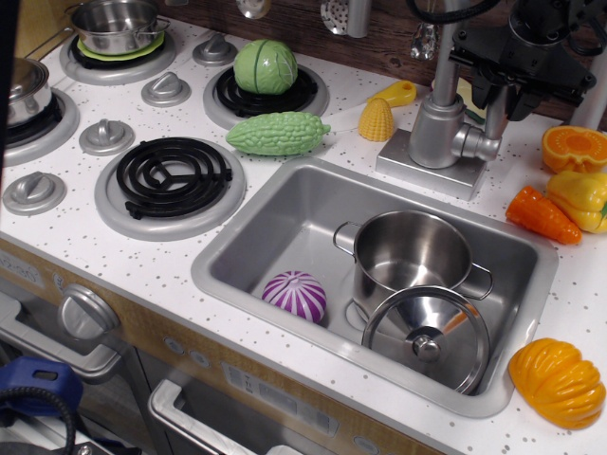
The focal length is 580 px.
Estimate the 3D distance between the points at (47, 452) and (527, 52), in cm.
36.9
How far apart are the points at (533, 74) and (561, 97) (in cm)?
3.6
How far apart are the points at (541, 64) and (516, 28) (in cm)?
4.2
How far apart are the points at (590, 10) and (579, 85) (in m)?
0.074
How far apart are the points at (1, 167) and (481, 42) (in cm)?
36.6
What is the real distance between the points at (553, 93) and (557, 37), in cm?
7.1
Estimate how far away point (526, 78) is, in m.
0.428
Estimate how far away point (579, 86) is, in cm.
40.6
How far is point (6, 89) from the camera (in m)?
0.128
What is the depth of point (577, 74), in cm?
40.6
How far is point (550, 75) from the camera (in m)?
0.407
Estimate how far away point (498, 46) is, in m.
0.417
